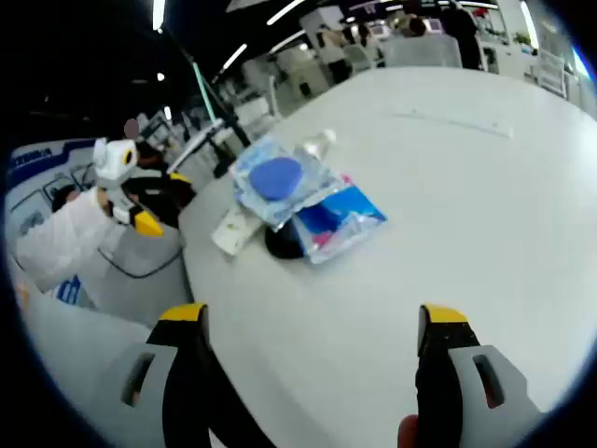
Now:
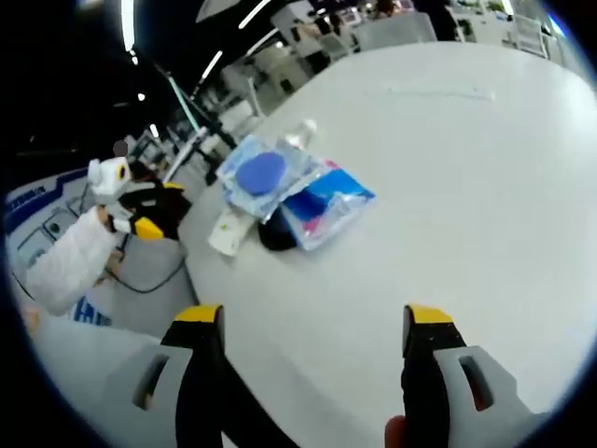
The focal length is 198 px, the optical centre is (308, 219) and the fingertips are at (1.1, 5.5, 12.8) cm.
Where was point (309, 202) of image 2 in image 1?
[322, 216]
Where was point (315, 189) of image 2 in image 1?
[330, 203]
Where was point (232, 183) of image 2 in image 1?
[245, 183]
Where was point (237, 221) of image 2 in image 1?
[244, 222]
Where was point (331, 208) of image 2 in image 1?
[345, 226]
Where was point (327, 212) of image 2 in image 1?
[340, 229]
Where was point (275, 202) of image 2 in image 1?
[290, 211]
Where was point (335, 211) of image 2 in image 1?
[348, 230]
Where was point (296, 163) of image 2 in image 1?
[313, 174]
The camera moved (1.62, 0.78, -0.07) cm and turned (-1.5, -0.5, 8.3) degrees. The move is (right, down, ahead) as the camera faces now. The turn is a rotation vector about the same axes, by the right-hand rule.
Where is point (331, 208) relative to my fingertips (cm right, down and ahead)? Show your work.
In image 1: (345, 226)
Lens distortion: small
Without the rotation = (345, 226) rotated by (1.5, 0.5, -8.3) degrees = (347, 215)
Parallax in x = 347 − 331 = 16 px
Pixels from centre = 347 − 308 = 39 px
Depth = (focal length × move right − pixels from centre × move ahead) / parallax = (198 × 1.62 − 39 × (-0.07)) / 16 = (320.76 − (-2.73)) / 16 = 323.49 / 16 = 20.2 cm
Right of the camera = (x − centre x) × depth / focal length = (331 − 308) × 20.2 / 198 = 2.3 cm
Down from the camera = (y − centre y) × depth / focal length = (208 − 219) × 20.2 / 198 = -1.1 cm
Offset = (right, down, depth) − fingertips = (2.3, -1.1, 20.2) − (1.1, 5.5, 12.8) = (1.2, -6.6, 7.4) cm
Between the fingers? no
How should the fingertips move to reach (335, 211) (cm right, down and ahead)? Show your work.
In image 1: (348, 230)
Lens distortion: small
Without the rotation = (348, 230) rotated by (1.5, 0.5, -8.3) degrees = (351, 219)
Parallax in x = 351 − 335 = 16 px
Pixels from centre = 351 − 308 = 43 px
Depth = (focal length × move right − pixels from centre × move ahead) / parallax = (198 × 1.62 − 43 × (-0.07)) / 16 = (320.76 − (-3.01)) / 16 = 323.77 / 16 = 20.2 cm
Right of the camera = (x − centre x) × depth / focal length = (335 − 308) × 20.2 / 198 = 2.8 cm
Down from the camera = (y − centre y) × depth / focal length = (211 − 219) × 20.2 / 198 = -0.8 cm
Offset = (right, down, depth) − fingertips = (2.8, -0.8, 20.2) − (1.1, 5.5, 12.8) = (1.7, -6.3, 7.4) cm
Between the fingers? no
